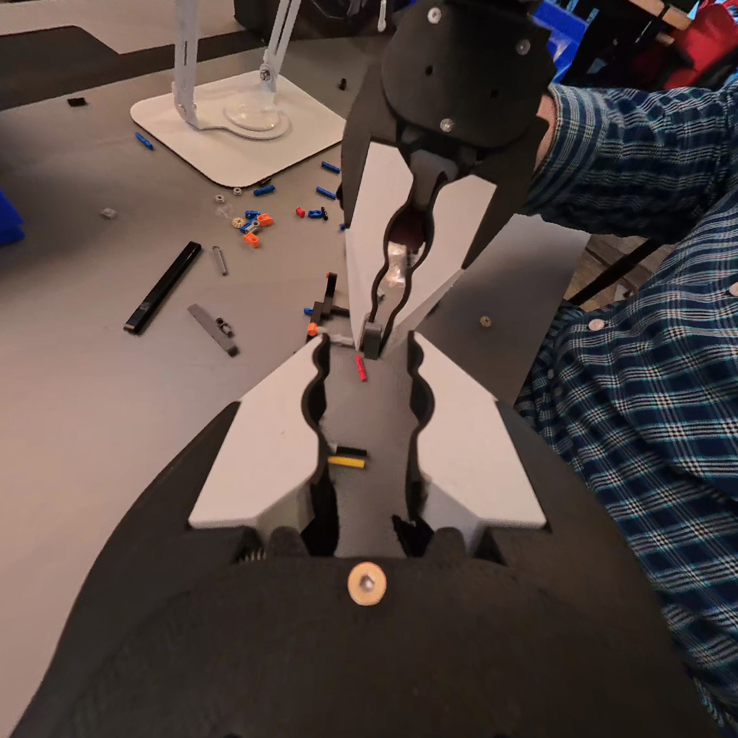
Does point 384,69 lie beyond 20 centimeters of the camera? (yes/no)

no

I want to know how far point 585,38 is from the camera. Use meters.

The camera is 1.454 meters from point 585,38.

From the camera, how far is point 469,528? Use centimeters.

Its depth is about 6.3 centimeters.

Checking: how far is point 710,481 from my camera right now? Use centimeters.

About 16.5 centimeters from the camera.

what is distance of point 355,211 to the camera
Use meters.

0.154 meters from the camera.

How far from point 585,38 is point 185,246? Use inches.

About 86.7 inches.

